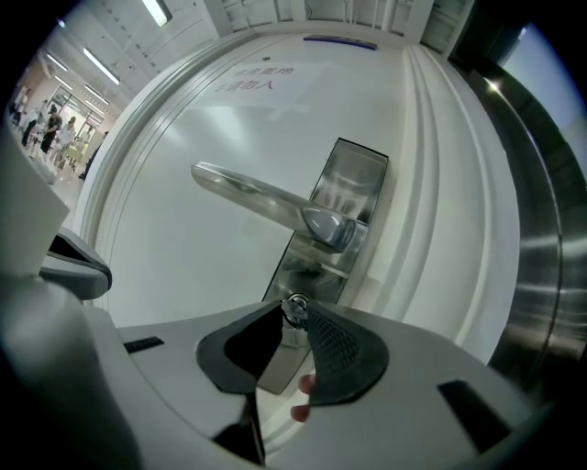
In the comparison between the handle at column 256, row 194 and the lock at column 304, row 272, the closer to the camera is the handle.
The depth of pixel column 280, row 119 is 7 in.
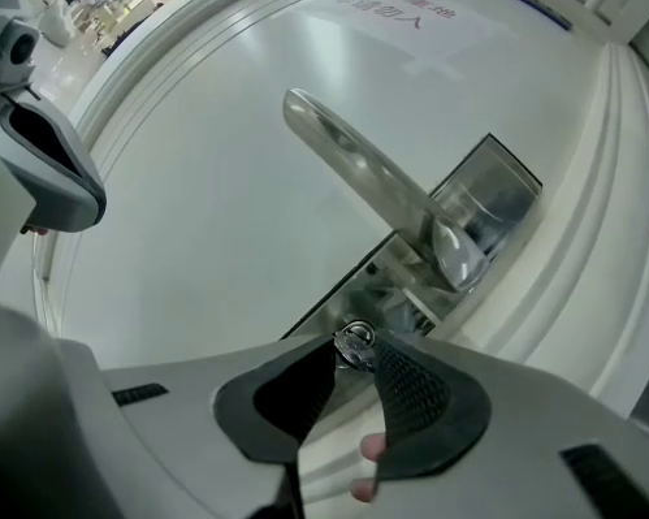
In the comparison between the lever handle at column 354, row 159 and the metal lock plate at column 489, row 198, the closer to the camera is the lever handle.
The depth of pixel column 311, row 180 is 6 in.
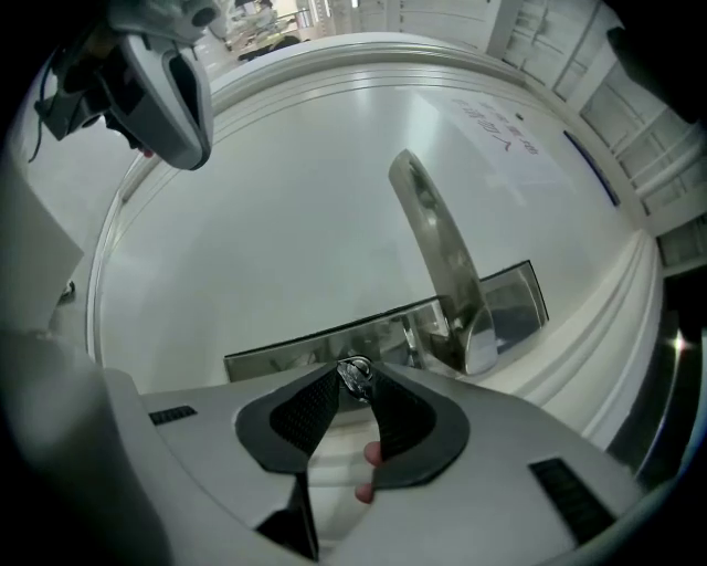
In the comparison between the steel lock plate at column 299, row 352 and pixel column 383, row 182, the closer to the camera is the steel lock plate at column 299, row 352.
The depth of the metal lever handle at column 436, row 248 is 3 in.
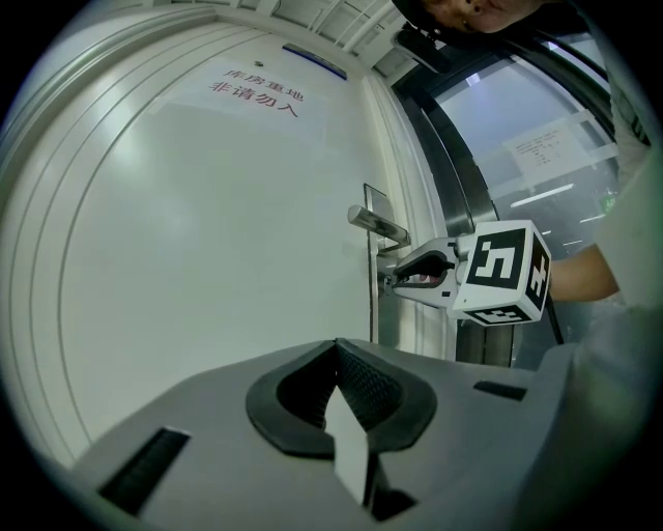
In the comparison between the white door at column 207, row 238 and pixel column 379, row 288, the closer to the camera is the white door at column 207, row 238.
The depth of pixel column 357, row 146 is 12 in.
